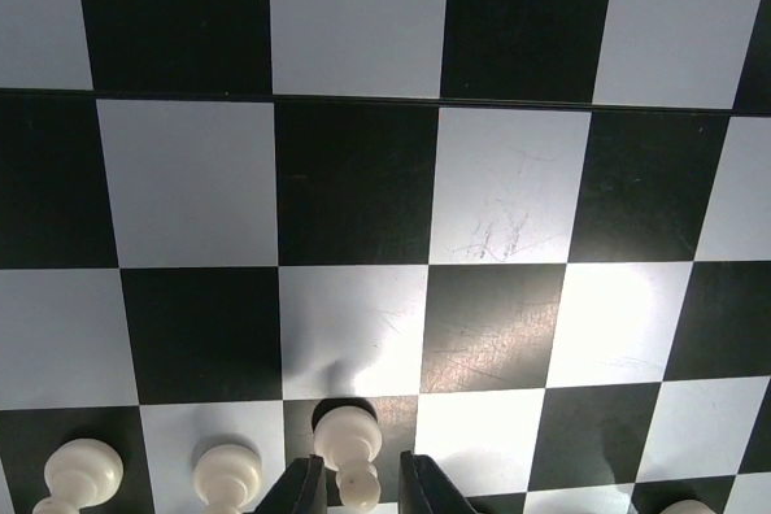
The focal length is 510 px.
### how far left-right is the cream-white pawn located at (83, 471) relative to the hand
I'd say 0.060 m to the left.

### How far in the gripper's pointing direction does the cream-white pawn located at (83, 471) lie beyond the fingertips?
That'd be 0.010 m.

